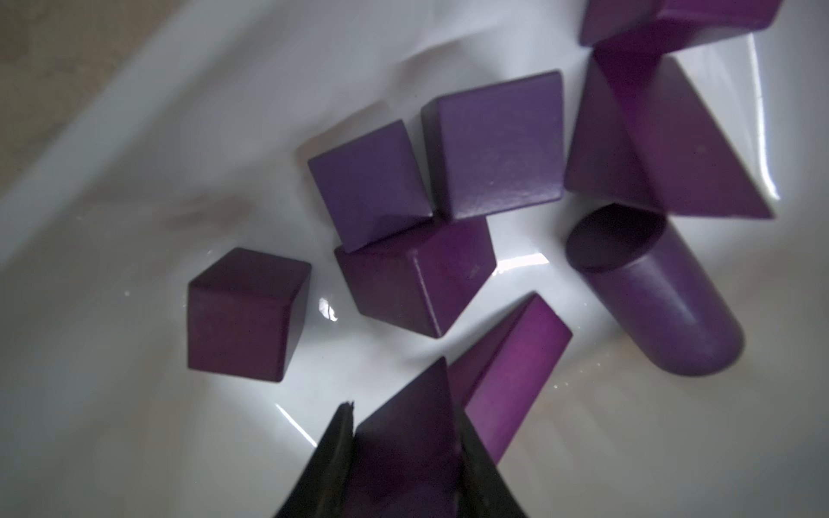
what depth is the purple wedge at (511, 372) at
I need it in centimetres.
11.4

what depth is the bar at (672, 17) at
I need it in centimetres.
6.5

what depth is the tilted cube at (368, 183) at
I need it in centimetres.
8.3

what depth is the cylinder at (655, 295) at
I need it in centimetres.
9.0

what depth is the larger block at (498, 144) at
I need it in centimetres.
7.1

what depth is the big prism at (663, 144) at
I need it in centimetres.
7.5

